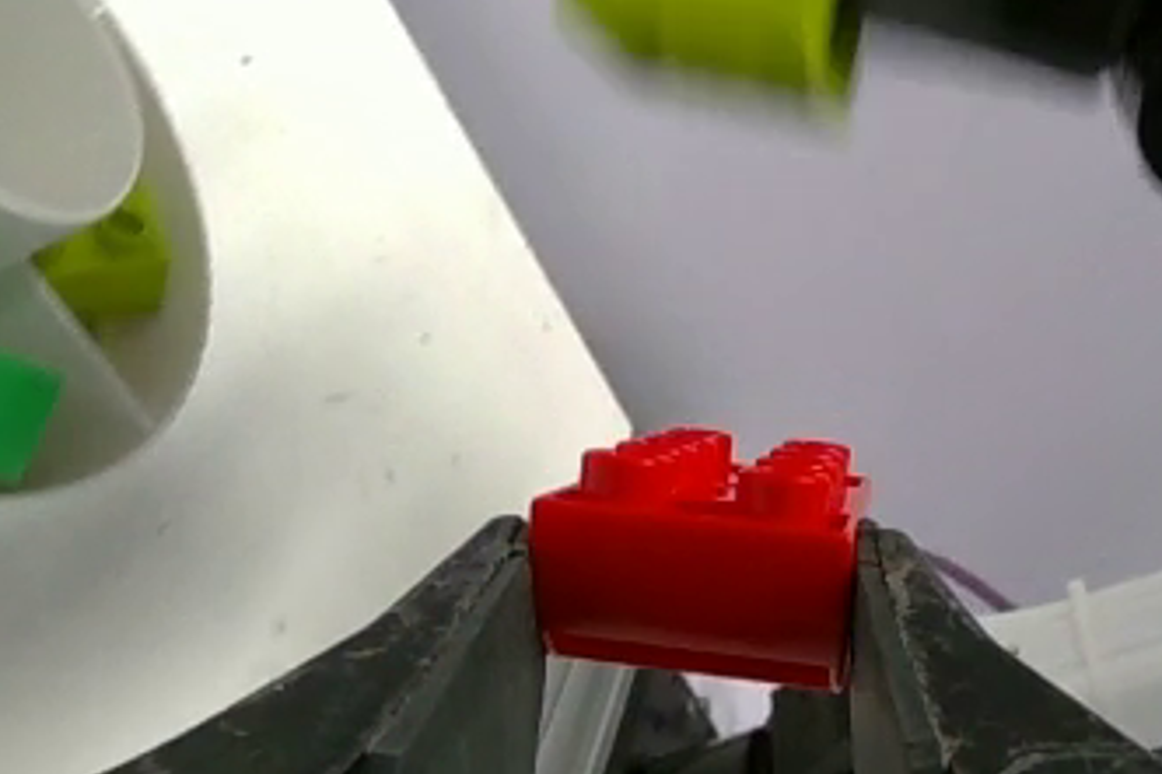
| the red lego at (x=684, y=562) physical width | 3.1 cm. |
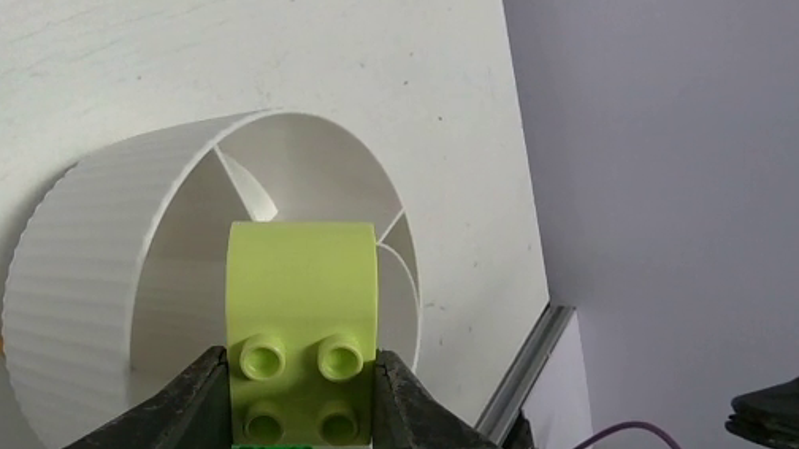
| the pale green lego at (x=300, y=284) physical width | 3.1 cm. |
